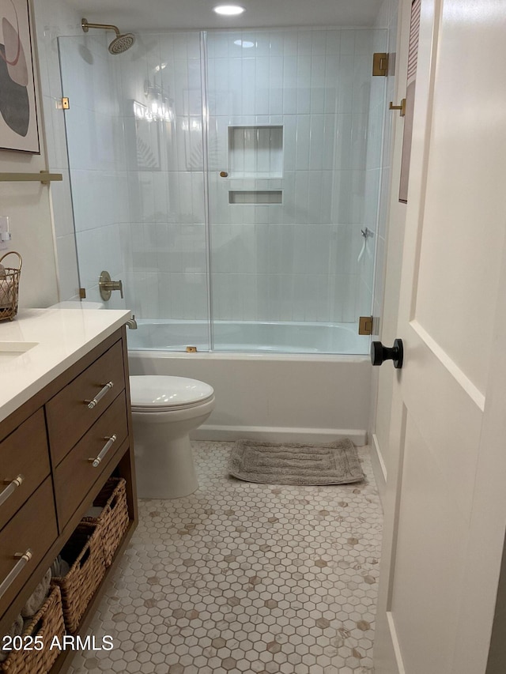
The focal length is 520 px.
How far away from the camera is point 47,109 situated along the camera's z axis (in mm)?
2357

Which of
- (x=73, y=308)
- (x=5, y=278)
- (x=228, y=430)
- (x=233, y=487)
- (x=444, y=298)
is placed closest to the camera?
(x=444, y=298)

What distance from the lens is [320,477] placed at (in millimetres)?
2471

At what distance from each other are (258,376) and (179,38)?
189cm

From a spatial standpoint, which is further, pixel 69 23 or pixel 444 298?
pixel 69 23

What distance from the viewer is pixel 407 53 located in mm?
2066

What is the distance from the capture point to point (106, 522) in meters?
1.68

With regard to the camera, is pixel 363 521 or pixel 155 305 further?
pixel 155 305

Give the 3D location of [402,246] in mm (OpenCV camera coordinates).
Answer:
(596, -364, 2088)

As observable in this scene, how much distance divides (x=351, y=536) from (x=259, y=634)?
1.96 feet

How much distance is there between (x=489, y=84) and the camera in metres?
0.72

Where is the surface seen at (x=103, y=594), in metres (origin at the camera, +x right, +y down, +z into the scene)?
(-0.47, 0.81, 1.65)

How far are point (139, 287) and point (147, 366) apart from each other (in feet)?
2.17

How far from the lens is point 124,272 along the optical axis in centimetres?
328

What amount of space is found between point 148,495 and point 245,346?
1.06 metres

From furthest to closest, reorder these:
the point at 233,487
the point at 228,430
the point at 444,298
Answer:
the point at 228,430
the point at 233,487
the point at 444,298

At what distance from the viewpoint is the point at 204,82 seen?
9.70 feet

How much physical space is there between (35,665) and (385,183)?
90.3 inches

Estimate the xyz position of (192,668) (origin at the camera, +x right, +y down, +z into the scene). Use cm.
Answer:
(-18, 96, 151)

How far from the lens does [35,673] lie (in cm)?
122

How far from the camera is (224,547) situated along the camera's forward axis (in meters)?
2.02

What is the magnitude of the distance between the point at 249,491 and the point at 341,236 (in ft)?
5.44

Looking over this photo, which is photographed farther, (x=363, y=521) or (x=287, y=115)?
(x=287, y=115)
